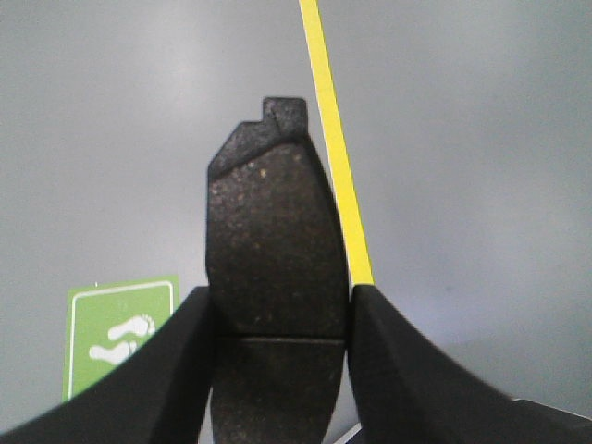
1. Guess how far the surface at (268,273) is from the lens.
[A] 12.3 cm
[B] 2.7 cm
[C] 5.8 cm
A
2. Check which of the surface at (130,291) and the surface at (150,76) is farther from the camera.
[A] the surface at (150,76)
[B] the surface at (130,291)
A
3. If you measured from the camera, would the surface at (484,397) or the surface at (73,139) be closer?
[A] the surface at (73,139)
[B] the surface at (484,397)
B
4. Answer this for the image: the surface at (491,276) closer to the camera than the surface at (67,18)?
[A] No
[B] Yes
B
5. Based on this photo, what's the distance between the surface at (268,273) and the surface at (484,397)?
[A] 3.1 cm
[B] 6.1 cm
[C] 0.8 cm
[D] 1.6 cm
B
